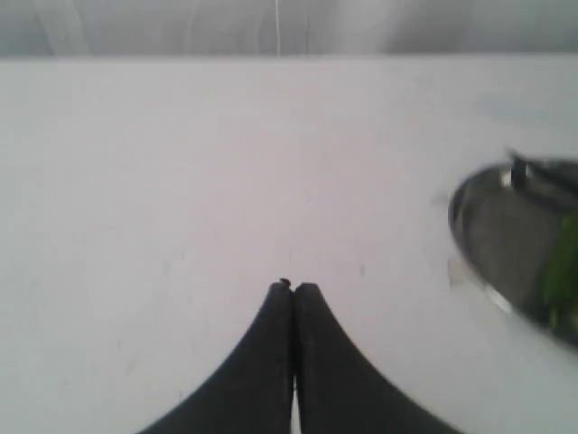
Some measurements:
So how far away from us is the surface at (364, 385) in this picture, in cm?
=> I'd say 7.1 cm.
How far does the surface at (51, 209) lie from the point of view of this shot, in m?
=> The camera is 0.412 m from the surface at (51, 209).
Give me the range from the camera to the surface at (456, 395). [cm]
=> About 27.4 cm.
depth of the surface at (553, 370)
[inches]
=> Roughly 11.4 in from the viewpoint.
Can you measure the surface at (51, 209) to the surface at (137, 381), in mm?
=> About 212 mm apart.
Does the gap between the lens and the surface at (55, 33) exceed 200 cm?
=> No
